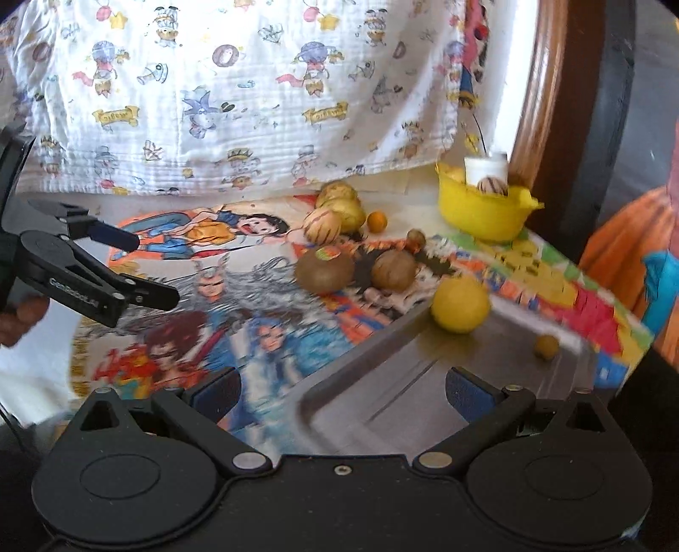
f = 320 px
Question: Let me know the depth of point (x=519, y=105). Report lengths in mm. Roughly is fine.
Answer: 530mm.

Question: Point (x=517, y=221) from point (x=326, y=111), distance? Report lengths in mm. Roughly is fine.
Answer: 368mm.

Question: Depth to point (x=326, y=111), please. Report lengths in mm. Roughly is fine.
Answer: 415mm.

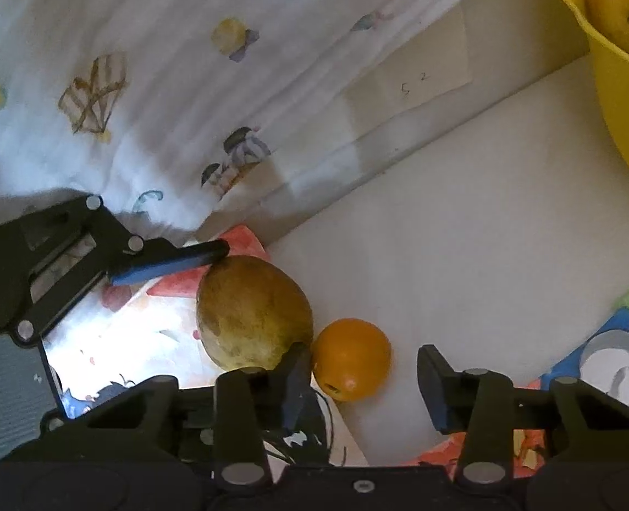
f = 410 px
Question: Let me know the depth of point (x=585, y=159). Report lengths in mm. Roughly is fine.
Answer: 176mm.

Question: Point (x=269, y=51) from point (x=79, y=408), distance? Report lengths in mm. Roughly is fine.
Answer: 263mm.

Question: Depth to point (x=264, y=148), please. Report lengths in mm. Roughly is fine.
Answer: 171mm.

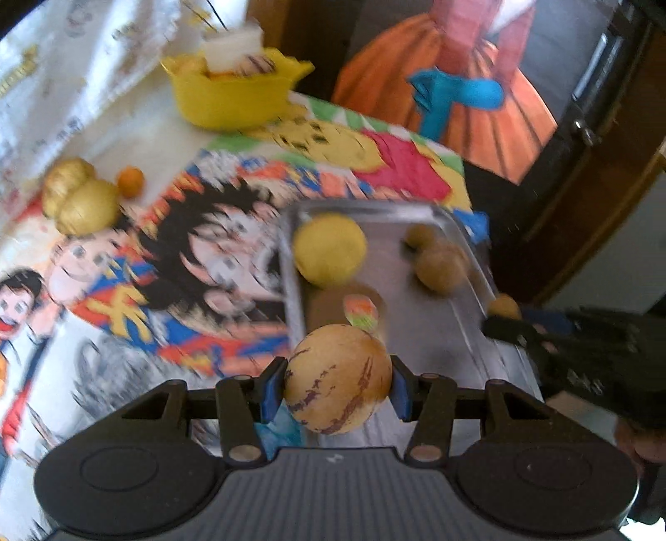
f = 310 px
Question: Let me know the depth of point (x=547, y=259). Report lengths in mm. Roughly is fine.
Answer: 771mm.

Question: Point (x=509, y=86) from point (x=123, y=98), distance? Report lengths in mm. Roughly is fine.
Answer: 828mm.

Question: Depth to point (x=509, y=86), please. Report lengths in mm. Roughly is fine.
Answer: 567mm.

